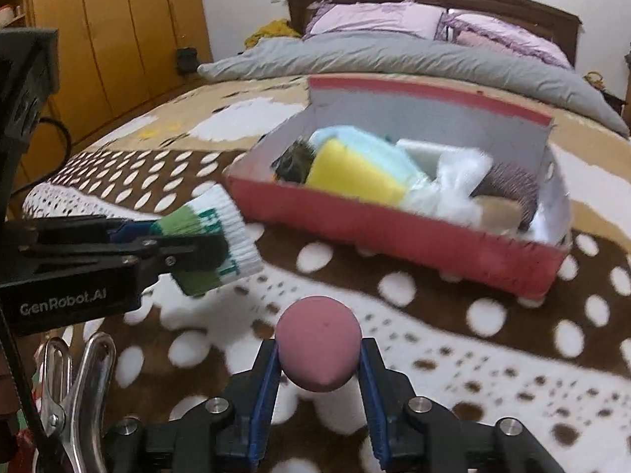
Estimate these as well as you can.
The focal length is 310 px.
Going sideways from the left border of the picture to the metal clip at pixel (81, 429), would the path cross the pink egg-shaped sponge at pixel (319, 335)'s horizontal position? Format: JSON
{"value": "no"}
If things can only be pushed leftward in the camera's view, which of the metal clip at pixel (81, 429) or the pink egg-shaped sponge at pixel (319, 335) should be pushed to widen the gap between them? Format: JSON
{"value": "the metal clip"}
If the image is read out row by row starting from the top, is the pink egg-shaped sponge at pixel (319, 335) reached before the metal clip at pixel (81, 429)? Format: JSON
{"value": "yes"}
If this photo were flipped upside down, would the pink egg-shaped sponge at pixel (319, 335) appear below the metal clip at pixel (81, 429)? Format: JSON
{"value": "yes"}
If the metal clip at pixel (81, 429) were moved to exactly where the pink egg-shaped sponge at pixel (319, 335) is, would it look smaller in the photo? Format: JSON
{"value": "yes"}
